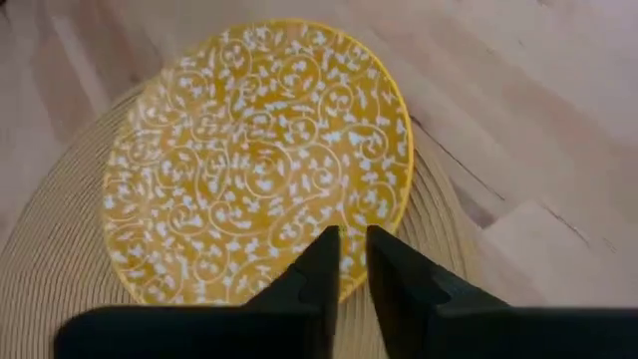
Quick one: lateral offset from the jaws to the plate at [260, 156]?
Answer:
left by 5.2 cm
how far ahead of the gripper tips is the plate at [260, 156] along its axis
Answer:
~11.8 cm
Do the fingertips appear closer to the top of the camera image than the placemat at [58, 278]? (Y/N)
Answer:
Y
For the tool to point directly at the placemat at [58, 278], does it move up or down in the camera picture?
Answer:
down
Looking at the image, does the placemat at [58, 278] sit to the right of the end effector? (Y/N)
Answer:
N
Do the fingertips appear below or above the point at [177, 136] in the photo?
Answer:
below
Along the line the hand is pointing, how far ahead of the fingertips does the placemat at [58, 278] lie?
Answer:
~10.2 cm
